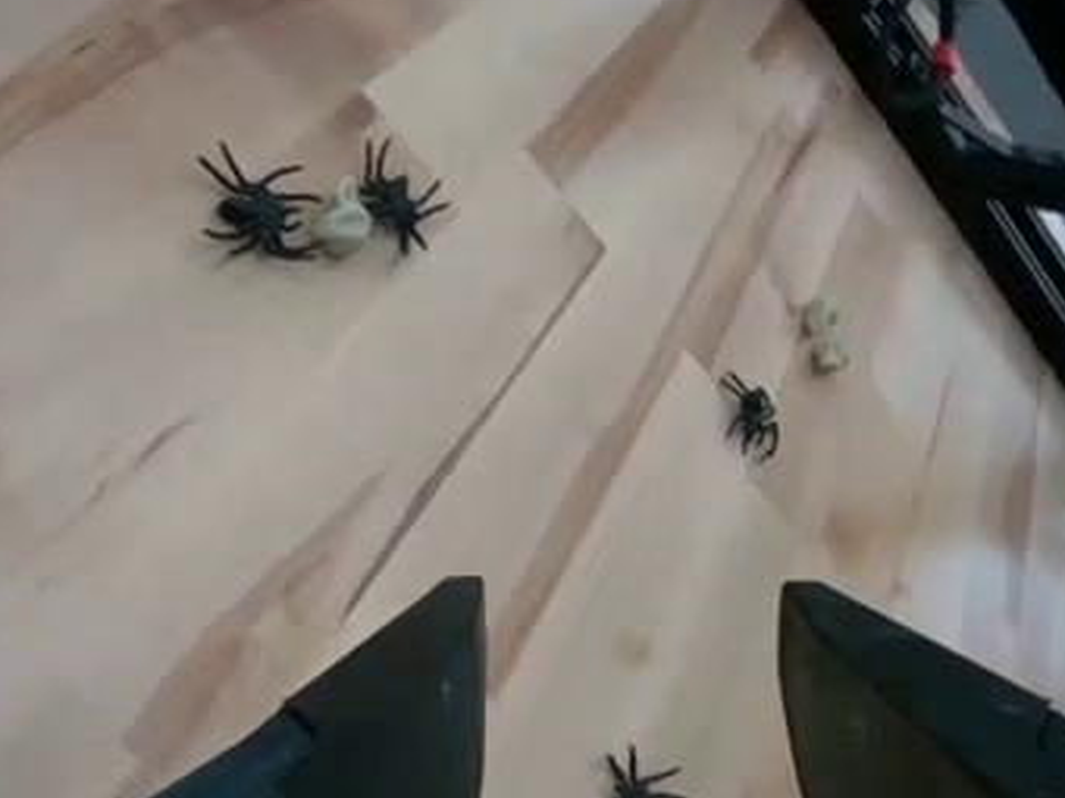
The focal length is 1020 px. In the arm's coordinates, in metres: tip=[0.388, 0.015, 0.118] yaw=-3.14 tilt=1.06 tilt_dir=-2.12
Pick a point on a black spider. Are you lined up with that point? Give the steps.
Black spider: at (261, 214)
Where the gripper would land if it went straight down: (157, 775)
Offset right in the image ~ -0.001 m
Offset up in the image ~ 0.130 m
Image right, in the arm's axes = (cos(yaw), sin(yaw)) = (cos(-3.14), sin(-3.14)) = (-1.000, -0.002)
Image up, in the arm's axes = (-sin(yaw), cos(yaw)) = (0.002, -1.000)
Move = offset right * image right + offset up * image up = -0.001 * (-1.000, -0.002) + 0.130 * (0.002, -1.000) = (0.001, -0.130) m
Goal = tip + move = (0.388, 0.015) + (0.001, -0.130) = (0.389, -0.115) m
Length of the move = sqrt(0.001**2 + (-0.130)**2) = 0.130 m
Lined up (within 0.02 m)? 0.130 >= 0.02, so no
